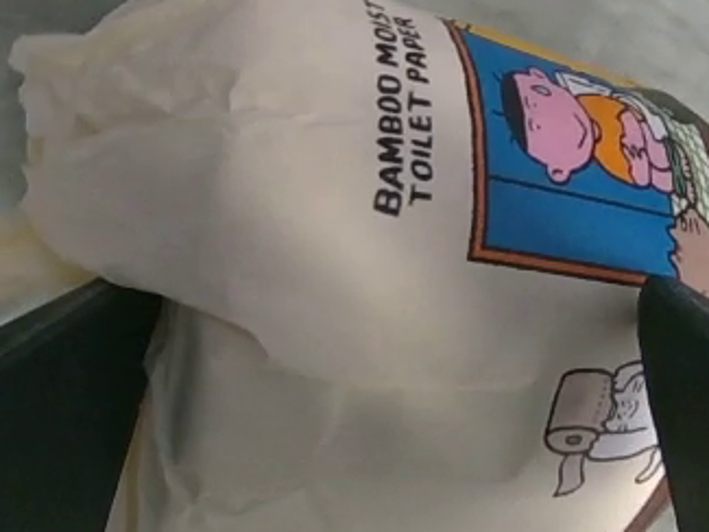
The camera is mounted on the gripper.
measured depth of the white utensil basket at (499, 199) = Not in view
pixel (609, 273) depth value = 146 millimetres
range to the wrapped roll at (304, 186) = 126 millimetres
